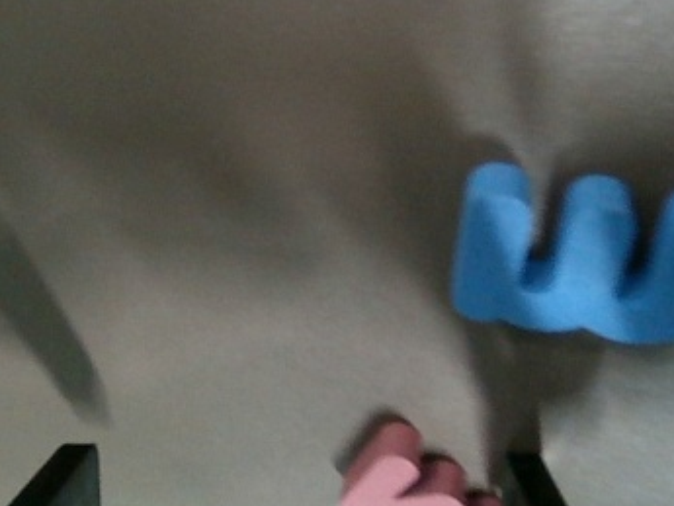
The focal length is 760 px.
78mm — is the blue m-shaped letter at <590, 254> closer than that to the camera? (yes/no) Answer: no
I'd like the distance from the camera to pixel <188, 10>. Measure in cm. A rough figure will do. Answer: Roughly 10cm from the viewpoint.
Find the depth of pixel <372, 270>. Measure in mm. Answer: It's about 123mm away.
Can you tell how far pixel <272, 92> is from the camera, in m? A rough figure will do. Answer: That's 0.11m.
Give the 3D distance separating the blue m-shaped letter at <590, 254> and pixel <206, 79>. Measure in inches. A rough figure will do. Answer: Just about 2in.
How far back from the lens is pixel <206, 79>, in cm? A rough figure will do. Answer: Approximately 11cm.
